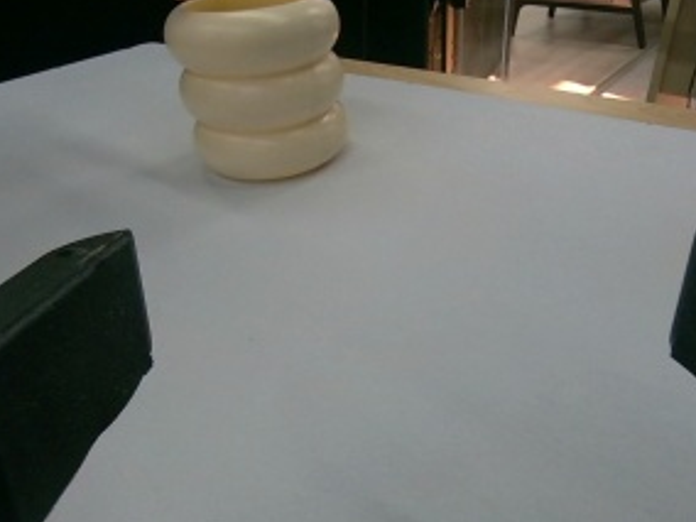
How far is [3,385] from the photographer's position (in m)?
0.061

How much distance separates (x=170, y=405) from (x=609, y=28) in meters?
3.782

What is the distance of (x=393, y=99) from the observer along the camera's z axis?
443 millimetres

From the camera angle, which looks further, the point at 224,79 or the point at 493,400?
the point at 224,79

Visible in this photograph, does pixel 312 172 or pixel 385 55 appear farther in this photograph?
pixel 385 55

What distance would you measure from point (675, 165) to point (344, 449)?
266 millimetres

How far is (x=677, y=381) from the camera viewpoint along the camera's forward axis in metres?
0.179

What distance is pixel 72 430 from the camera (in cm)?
7.2

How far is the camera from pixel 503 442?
0.169 meters

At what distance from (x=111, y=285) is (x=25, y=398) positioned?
21 mm

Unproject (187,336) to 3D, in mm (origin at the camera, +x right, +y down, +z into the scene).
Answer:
(-66, 32, 225)

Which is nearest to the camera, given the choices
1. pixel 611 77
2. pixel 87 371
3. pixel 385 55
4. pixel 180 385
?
pixel 87 371

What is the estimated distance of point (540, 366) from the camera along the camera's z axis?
0.633 ft

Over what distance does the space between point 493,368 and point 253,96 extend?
20.2 centimetres

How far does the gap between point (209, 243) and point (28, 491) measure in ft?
0.736

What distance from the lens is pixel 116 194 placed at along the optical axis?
0.342 metres

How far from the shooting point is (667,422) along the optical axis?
0.548 ft

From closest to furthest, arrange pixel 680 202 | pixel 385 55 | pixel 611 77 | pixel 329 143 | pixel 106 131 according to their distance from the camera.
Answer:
pixel 680 202 → pixel 329 143 → pixel 106 131 → pixel 385 55 → pixel 611 77

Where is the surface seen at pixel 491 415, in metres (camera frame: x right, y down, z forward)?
(0.048, 0.052, 0.177)

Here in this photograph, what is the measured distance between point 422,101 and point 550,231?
8.30 inches

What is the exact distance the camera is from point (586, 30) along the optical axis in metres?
3.232

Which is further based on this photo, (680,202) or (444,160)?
(444,160)

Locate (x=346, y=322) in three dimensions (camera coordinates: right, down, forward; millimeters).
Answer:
(0, 26, 224)
